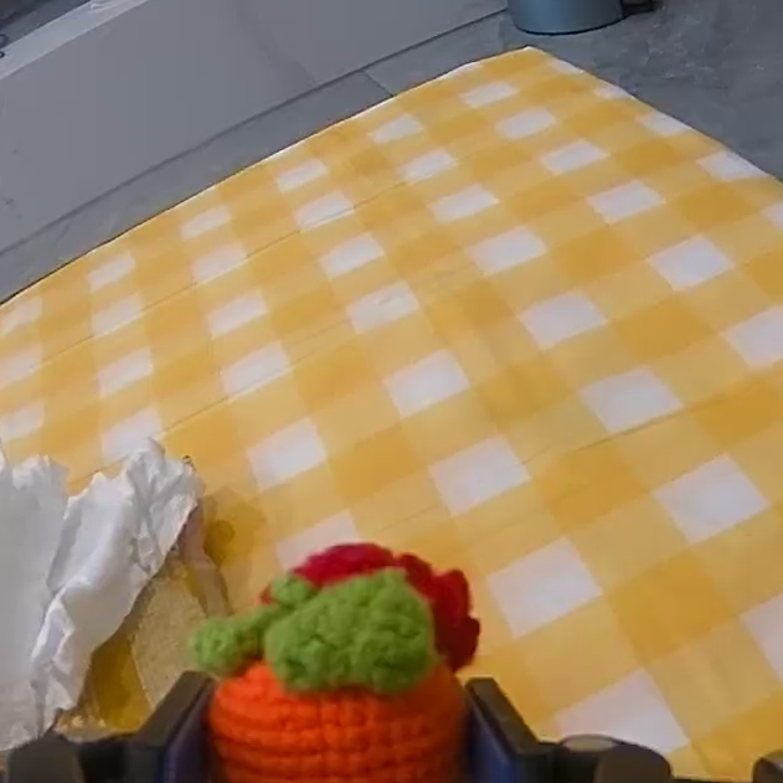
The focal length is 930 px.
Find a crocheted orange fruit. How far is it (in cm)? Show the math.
Position in the image: (336, 709)
Edges: (213, 696), (463, 718)
Apparent size = sqrt((463 - 213)^2 + (718 - 696)^2) = 251 px
Real size ≈ 3.3 cm
Distance = focal length * real size / apparent size = 930 * 3.3 / 251 = 12.2 cm
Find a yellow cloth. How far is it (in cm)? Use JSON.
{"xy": [509, 328], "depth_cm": 35.2}
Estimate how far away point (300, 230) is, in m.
0.455
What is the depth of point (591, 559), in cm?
27.2
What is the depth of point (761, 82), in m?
1.124
